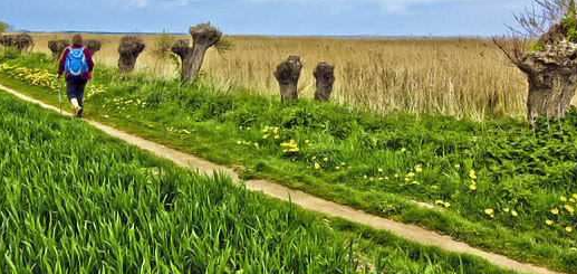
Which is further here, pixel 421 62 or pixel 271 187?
pixel 421 62

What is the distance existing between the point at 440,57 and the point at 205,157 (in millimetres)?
8849

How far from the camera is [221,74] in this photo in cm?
1421

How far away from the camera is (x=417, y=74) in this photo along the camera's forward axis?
10564 millimetres

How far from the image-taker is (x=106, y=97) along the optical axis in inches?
478

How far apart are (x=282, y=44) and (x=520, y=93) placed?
58.5 ft

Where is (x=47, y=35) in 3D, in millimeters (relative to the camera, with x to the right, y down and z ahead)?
(-32454, -13691, 59677)

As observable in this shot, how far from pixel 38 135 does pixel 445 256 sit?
17.6ft

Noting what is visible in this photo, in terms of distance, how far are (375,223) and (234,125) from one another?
4.35m

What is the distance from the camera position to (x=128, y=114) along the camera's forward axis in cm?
1040

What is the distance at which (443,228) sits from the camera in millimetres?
4977

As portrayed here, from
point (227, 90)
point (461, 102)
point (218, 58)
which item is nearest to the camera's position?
point (461, 102)

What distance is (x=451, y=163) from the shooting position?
6474 millimetres

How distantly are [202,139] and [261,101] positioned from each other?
9.07 feet

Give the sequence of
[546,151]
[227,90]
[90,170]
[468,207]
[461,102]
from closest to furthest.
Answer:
[90,170] → [468,207] → [546,151] → [461,102] → [227,90]

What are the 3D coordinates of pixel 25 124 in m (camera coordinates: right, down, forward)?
(-3.99, -0.19, 6.69)

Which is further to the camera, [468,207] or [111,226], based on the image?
[468,207]

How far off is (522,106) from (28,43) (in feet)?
80.5

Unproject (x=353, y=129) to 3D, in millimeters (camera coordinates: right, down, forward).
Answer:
(1096, -136, 8152)

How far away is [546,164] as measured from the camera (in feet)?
20.1

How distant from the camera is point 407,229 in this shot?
4942 mm

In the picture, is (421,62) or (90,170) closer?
(90,170)

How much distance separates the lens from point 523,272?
411 cm
